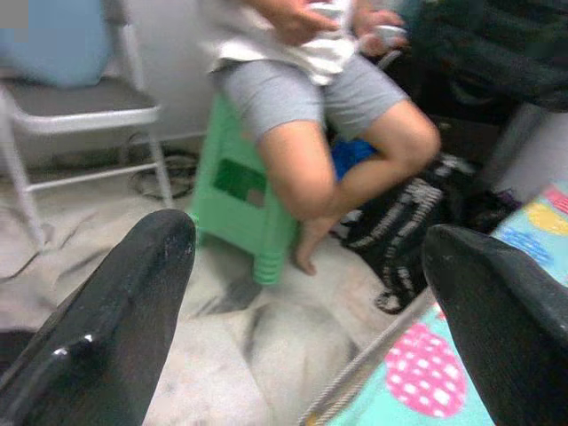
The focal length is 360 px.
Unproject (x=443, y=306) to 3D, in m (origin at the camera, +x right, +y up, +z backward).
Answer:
(0.041, -0.025, -0.095)

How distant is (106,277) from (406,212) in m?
1.166

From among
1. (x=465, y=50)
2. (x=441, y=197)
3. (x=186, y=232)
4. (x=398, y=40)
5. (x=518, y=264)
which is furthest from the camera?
(x=441, y=197)

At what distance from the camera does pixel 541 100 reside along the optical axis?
92.8cm

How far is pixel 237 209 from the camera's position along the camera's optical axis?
100.9 cm

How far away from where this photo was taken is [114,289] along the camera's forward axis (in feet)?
0.208

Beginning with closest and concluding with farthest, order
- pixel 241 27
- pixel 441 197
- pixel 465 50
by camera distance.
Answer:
pixel 241 27 < pixel 465 50 < pixel 441 197

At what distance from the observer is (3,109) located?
0.918m

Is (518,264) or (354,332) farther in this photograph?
(354,332)

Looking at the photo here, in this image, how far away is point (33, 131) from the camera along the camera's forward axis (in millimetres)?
868

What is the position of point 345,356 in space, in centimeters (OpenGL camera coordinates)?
(15.1, -38.8, -96.6)

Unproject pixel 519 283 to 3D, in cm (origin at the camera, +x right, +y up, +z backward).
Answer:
(4.3, -1.3, -6.7)

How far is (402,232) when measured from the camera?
1155mm

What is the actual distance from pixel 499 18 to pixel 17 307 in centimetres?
139.2

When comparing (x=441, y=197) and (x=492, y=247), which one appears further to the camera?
(x=441, y=197)

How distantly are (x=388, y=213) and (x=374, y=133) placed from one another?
350 millimetres

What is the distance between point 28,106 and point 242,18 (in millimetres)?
583

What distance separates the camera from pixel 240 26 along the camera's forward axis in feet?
2.556

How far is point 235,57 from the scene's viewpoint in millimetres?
781

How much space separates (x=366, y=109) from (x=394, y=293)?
1.926ft

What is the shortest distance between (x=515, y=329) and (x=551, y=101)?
1.104m

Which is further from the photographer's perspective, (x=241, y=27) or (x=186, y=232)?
(x=241, y=27)

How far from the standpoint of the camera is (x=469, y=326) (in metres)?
0.082
